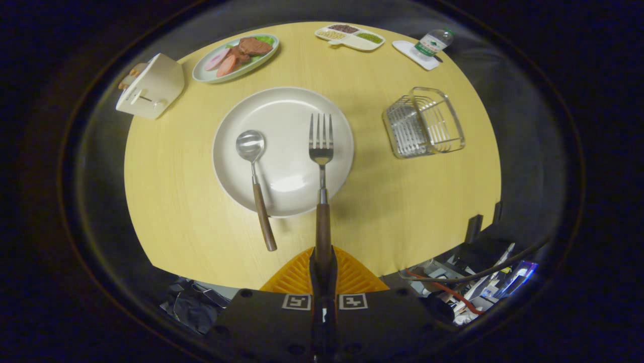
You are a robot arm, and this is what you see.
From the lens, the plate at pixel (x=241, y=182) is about 23 centimetres away.
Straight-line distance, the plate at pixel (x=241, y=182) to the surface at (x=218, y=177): 4 centimetres.
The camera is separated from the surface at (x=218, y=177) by 21 centimetres.
